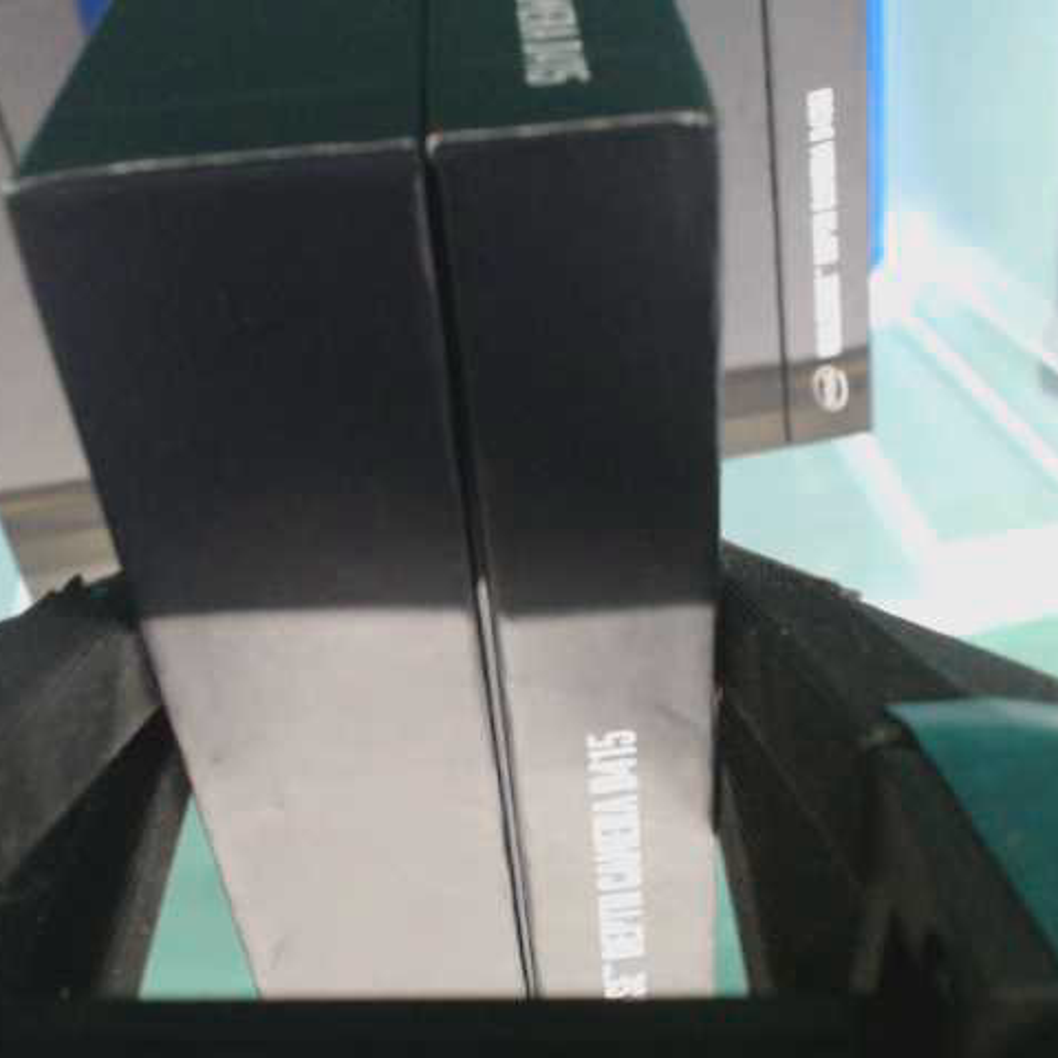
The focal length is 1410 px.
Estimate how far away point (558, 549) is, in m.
0.122
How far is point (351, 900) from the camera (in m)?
0.151
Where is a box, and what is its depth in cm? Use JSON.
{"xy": [221, 210], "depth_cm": 10.2}
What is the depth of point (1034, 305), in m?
0.334
